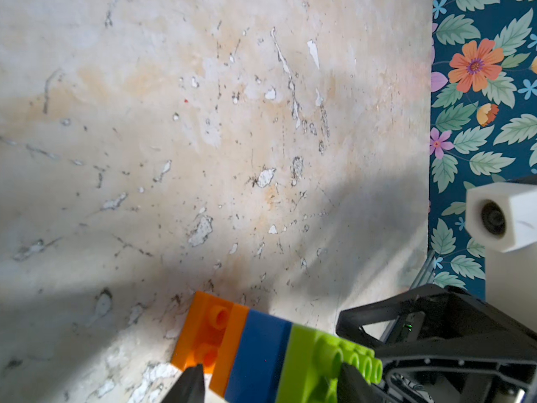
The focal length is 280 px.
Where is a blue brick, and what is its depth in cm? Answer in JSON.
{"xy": [267, 331], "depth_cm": 10.6}
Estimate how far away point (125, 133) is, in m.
0.106
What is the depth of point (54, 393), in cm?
9.3
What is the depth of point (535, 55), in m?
0.508
